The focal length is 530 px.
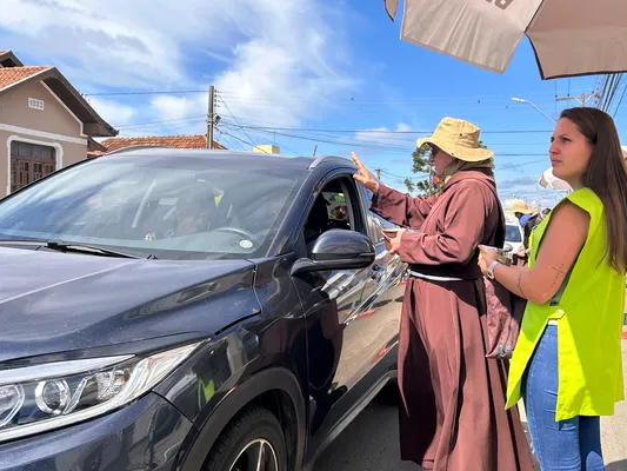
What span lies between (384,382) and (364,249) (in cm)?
148

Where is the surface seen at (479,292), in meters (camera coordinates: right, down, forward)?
(0.84, 0.29, 2.63)

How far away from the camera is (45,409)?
140 centimetres

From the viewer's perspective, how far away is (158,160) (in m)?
3.16

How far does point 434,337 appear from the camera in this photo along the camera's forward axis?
2586 millimetres

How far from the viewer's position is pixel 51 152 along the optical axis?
20.3 m

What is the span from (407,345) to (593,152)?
1347 millimetres

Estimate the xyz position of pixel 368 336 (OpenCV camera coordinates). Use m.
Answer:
(0.32, 0.58, 3.06)

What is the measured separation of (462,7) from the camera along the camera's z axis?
99.4 inches

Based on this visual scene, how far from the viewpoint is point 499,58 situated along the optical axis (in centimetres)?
271

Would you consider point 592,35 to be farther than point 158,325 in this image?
Yes

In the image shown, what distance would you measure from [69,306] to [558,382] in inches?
66.3

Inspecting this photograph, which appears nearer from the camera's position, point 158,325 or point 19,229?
point 158,325

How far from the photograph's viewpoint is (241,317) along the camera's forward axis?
6.21 feet

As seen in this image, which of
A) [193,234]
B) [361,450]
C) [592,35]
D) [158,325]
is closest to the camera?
[158,325]

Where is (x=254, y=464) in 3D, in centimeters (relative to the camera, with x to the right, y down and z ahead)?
(-21, 81, 192)

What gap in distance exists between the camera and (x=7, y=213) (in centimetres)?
285

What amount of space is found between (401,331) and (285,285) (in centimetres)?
86

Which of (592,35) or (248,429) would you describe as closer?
(248,429)

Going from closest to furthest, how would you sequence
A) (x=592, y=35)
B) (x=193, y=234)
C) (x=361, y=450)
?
(x=193, y=234) < (x=592, y=35) < (x=361, y=450)

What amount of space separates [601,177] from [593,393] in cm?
81

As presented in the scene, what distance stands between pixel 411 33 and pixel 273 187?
1029 millimetres

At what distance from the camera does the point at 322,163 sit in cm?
315
